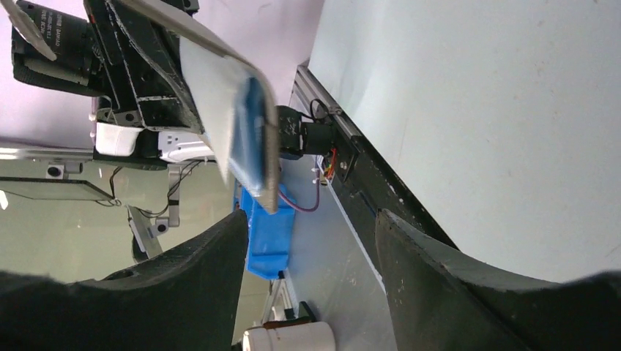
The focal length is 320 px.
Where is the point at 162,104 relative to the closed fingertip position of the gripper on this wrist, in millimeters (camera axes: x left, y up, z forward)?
(114, 72, 88)

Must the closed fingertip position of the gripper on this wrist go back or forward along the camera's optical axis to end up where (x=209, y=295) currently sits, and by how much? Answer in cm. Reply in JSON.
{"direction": "back", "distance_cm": 5.8}

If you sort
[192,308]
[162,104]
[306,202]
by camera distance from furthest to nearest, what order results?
[306,202], [162,104], [192,308]

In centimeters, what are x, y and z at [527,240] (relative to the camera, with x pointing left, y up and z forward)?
(-18.8, -5.5, 27.3)

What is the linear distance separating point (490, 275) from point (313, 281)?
668mm

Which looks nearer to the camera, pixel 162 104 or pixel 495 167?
pixel 162 104

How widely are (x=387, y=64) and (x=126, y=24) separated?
1.179 feet

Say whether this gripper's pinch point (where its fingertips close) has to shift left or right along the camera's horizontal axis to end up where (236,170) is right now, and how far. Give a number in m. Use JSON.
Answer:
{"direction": "left", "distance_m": 0.040}

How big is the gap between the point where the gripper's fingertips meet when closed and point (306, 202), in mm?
605

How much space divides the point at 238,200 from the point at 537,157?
85.2cm

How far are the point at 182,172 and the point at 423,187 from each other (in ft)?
2.41

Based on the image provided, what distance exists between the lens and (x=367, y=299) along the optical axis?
500 mm

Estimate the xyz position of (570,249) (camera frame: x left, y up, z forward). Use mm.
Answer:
(-201, -57, 243)

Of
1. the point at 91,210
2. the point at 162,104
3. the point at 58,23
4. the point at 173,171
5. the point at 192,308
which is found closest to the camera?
the point at 192,308

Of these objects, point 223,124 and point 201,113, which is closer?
point 223,124

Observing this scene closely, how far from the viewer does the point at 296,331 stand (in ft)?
1.91

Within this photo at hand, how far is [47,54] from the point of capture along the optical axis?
253mm

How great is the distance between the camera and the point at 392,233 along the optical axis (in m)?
0.12

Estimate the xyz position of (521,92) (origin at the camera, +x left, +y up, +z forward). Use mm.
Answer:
(-188, 76, 282)

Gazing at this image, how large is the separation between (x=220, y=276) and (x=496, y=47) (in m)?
0.33

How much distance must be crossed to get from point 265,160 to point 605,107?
24.7 cm

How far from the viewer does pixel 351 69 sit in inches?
22.71

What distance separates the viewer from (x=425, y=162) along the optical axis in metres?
0.39

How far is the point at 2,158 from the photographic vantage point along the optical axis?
73.2 centimetres

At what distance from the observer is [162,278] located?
69mm

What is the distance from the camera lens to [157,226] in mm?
931

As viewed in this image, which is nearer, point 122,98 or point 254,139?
point 254,139
